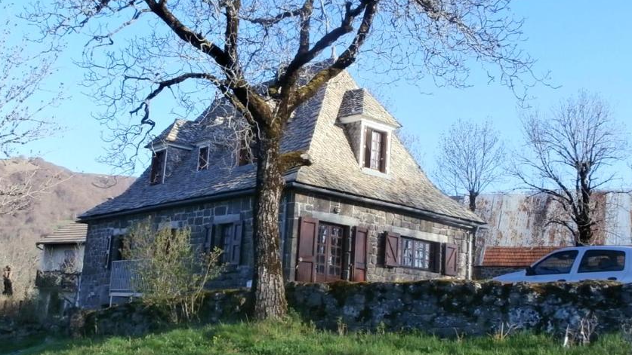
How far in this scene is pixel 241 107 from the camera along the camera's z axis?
12282 millimetres

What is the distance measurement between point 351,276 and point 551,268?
20.9 feet

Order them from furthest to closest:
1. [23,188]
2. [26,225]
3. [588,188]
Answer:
[26,225], [588,188], [23,188]

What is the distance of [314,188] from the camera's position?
17605mm

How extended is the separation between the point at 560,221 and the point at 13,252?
41517mm

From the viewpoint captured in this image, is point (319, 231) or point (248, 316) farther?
point (319, 231)

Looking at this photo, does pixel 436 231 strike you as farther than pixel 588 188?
No

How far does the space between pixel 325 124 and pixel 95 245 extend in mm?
10273

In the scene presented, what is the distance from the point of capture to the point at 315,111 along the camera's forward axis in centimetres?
2058

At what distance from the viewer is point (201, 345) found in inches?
424

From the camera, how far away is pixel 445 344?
32.1ft

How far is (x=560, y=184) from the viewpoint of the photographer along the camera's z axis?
30.6 metres

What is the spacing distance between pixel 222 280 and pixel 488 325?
9.99 meters

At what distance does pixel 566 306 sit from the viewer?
9814mm

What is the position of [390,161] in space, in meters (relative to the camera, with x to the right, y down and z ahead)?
(2.19, -0.47, 21.63)

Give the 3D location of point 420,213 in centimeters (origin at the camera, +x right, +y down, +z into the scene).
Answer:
(287, 100, 2041)

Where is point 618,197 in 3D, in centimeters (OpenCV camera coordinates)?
(1387, 93, 3422)

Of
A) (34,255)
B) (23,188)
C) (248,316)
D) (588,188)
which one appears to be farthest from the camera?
(34,255)

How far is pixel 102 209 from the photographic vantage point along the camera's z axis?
81.8 ft

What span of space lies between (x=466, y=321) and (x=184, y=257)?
19.6 feet

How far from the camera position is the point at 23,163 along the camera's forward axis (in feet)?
73.7

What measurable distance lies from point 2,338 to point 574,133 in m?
23.2
